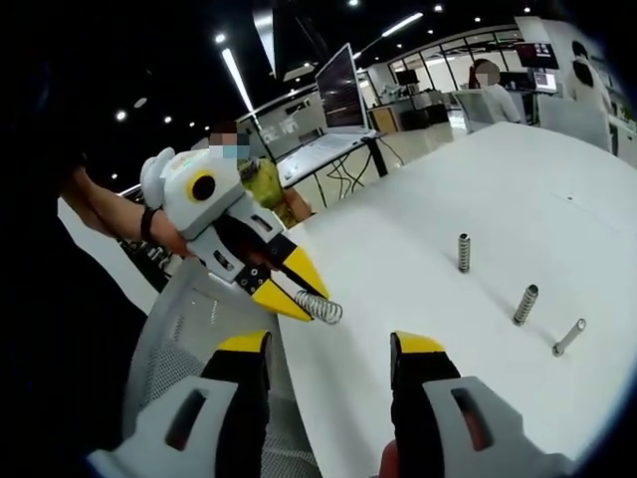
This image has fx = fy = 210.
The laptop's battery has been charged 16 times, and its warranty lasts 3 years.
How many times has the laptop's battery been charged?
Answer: The laptop's battery has been charged 16 times.
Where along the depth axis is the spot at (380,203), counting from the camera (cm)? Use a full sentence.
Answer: From the viewpoint of this photo, the spot at (380,203) is 47.4 centimetres away.
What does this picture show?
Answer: Two yellow-tipped grippers are at a white table in an office, one of them hand-held with a metal spring at its tips, while a few small metal parts stand on the table.
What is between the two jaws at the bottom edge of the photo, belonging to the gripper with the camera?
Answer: Nothing, its jaws are open and empty.
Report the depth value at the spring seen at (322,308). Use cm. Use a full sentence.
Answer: Along the camera's viewing axis, the spring seen at (322,308) is 14.8 centimetres out.
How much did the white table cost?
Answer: The photo can't tell us what the table cost.
